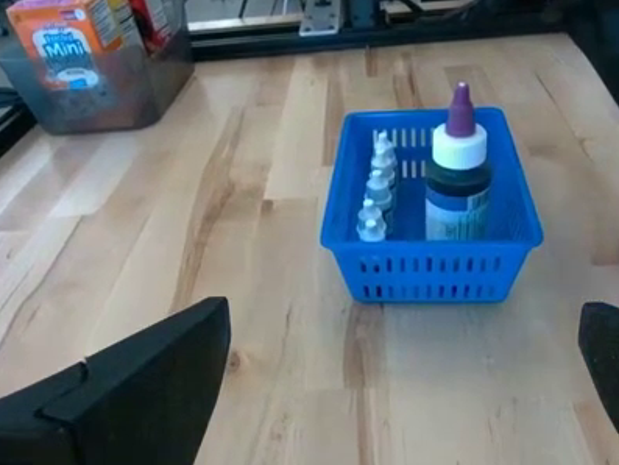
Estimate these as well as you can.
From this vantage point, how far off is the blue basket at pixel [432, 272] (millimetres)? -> 267mm
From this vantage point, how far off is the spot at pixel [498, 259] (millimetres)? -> 254mm
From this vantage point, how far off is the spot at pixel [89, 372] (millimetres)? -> 75mm
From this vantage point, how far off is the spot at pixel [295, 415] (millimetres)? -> 250mm
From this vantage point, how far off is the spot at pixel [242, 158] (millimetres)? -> 457mm
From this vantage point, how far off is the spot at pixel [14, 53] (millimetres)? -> 490mm
